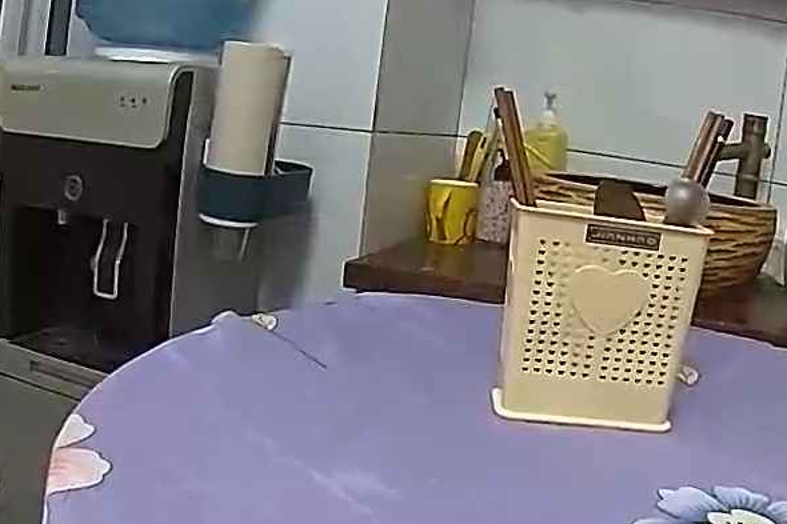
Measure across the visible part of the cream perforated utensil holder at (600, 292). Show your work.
True size ≈ 13.4 cm
Edges: (504, 309), (687, 328)
Apparent size = sqrt((687 - 504)^2 + (328 - 309)^2) = 184 px
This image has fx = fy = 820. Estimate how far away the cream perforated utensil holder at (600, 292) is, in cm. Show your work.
Depth = focal length * true size / apparent size = 820 * 13.4 / 184 = 59.7 cm
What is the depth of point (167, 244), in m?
0.967
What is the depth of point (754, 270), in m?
1.144
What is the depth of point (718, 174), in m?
1.426
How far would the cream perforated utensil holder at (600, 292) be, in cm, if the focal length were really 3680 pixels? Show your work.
Depth = focal length * true size / apparent size = 3680 * 13.4 / 184 = 268.0 cm
